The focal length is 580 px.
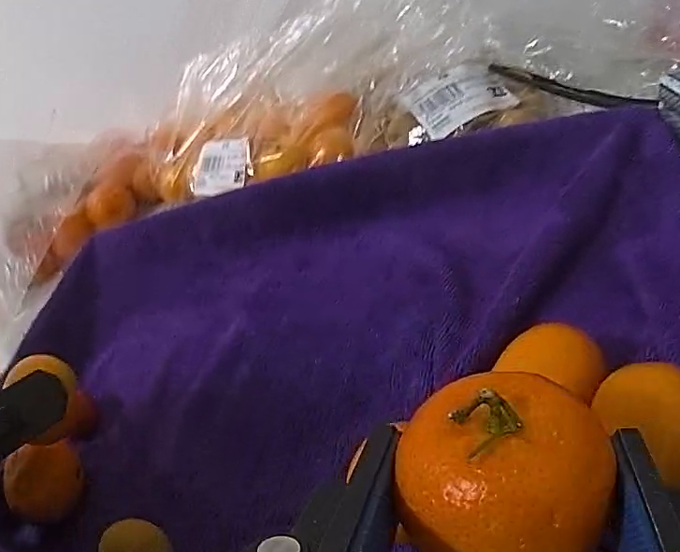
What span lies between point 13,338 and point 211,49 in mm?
257

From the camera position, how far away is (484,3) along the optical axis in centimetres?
31.1

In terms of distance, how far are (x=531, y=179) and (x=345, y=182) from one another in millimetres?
89

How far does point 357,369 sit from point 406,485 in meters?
0.12

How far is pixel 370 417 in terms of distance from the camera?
19.2cm

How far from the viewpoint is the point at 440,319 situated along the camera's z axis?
0.21 meters

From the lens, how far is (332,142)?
0.34 meters

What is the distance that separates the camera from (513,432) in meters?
0.09

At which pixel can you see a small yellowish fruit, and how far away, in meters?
(136,549), 0.167 meters

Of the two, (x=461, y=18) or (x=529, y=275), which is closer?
(x=529, y=275)

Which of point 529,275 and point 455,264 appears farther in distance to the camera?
point 455,264

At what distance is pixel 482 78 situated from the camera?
291mm

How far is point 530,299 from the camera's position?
192 mm

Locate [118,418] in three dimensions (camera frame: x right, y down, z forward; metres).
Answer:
(-0.108, 0.064, 0.254)

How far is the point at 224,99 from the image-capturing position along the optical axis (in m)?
0.39

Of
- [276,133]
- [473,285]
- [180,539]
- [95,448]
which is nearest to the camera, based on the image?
[180,539]

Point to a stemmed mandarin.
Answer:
(505, 484)

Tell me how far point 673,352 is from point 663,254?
0.04 metres

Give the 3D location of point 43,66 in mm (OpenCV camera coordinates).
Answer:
(-297, -193, 474)
